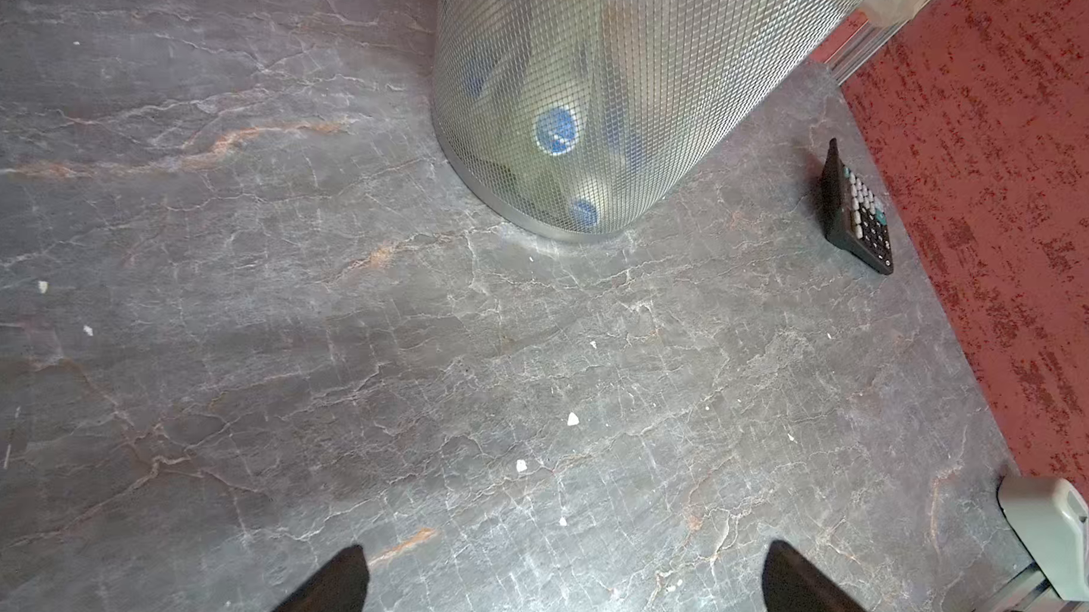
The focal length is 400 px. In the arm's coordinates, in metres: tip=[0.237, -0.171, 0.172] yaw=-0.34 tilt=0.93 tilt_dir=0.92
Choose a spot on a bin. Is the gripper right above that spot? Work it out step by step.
Bin: pixel (615, 75)
Spot straight below the gripper: (451, 541)
Error right in the picture ~ 0.040 m
Error up in the picture ~ 0.206 m
Picture right, in the arm's axes = (cos(yaw), sin(yaw)) = (cos(-0.34), sin(-0.34)) = (0.943, -0.333)
Picture up, in the arm's axes = (-sin(yaw), cos(yaw)) = (0.333, 0.943)
Move = error right * picture right + error up * picture up = 0.040 * (0.943, -0.333) + 0.206 * (0.333, 0.943) = (0.106, 0.181) m
New position = tip + move = (0.237, -0.171) + (0.106, 0.181) = (0.343, 0.010) m
Distance to move = sqrt(0.106**2 + 0.181**2) = 0.210 m
Lined up (within 0.02 m)? 0.210 >= 0.02, so no
